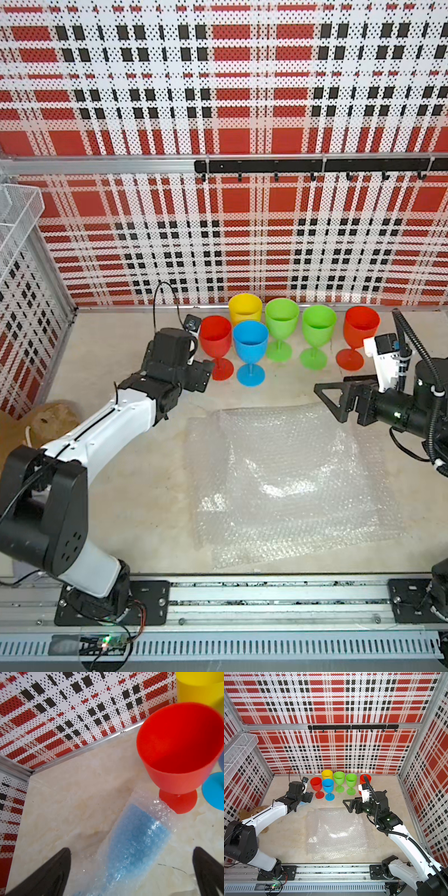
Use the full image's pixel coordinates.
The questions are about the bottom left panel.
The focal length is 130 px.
Calculate the distance from the surface at 107,802 to the surface at 170,866. The straight-line distance between the surface at 107,802 and the surface at 170,866 is 0.177 m.
Calculate the distance from the surface at 29,737 to the surface at 217,818. The straight-line distance between the surface at 29,737 and the surface at 217,818 is 0.528 m.
Calculate the distance from the surface at 65,753 to the surface at 60,828. The straight-line distance between the surface at 65,753 and the surface at 60,828 is 0.269 m.
The surface at 217,818 and the surface at 107,802: which of them is farther from the lens? Of the surface at 217,818 and the surface at 107,802, the one farther from the camera is the surface at 107,802.
